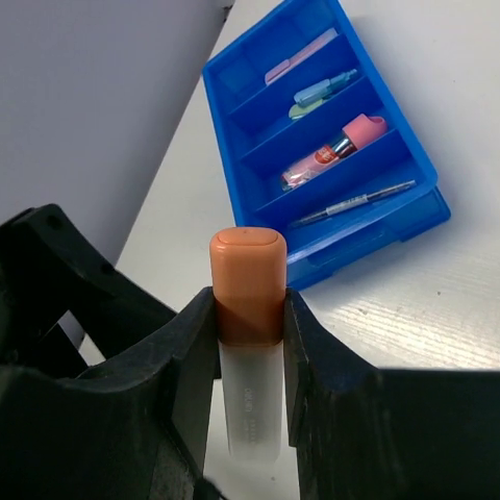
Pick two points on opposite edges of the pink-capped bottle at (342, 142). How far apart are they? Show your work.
True size: about 13.3 cm
Edge pixels: (281, 184), (381, 117)
Size in pixels = sqrt((381 - 281)^2 + (184 - 117)^2) = 120 px
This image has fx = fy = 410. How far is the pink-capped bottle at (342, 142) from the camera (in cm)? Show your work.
Distance = focal length * true size / size in pixels = 410 * 13.3 / 120 = 45.4 cm
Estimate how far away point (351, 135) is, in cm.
44.0
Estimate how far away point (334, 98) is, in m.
0.45
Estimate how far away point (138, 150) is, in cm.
71.8
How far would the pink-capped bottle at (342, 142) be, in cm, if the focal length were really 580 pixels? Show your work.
Distance = focal length * true size / size in pixels = 580 * 13.3 / 120 = 64.3 cm
